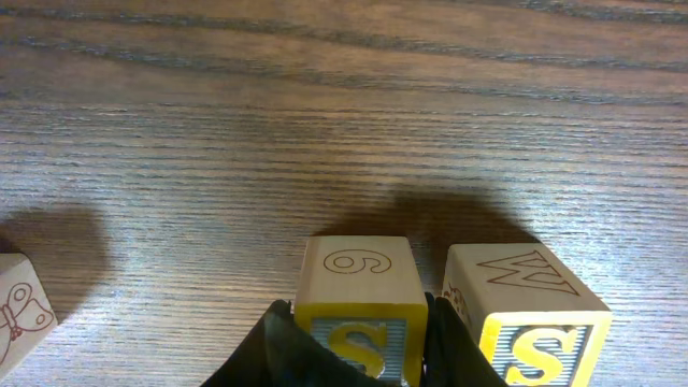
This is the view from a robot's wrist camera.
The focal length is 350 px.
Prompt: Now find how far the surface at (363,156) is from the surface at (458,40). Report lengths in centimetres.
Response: 3.7 cm

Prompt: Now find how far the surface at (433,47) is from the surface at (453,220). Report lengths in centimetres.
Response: 4.9 cm

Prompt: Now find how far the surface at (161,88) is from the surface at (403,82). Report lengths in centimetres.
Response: 6.2 cm

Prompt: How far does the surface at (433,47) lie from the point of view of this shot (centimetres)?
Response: 8.6 cm

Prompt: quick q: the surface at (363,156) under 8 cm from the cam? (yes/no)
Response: no

